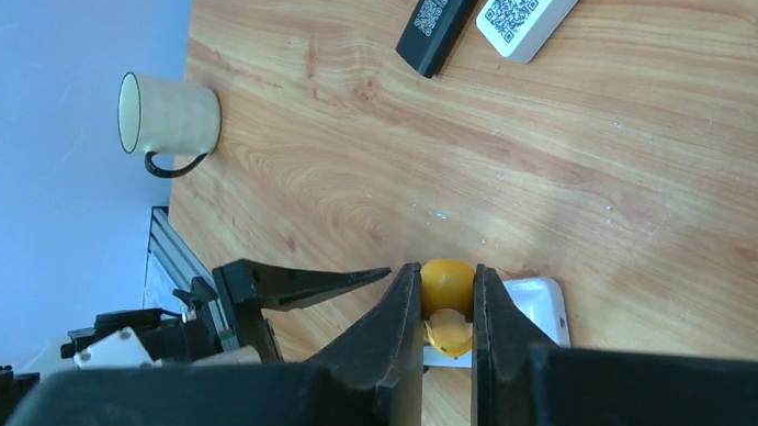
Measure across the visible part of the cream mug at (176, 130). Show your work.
Actual size ≈ 11.3 cm
Endpoints: (117, 119), (219, 138)
Size in the image = √((219 - 117)² + (138 - 119)²) = 104 px
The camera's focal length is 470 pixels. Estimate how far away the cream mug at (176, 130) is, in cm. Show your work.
Depth = focal length × actual size / size in the image = 470 × 11.3 / 104 = 51.1 cm
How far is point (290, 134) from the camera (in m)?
0.447
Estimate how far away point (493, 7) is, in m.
0.255
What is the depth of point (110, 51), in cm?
61.4
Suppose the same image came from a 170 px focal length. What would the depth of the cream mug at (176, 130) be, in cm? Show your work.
Depth = focal length × actual size / size in the image = 170 × 11.3 / 104 = 18.5 cm
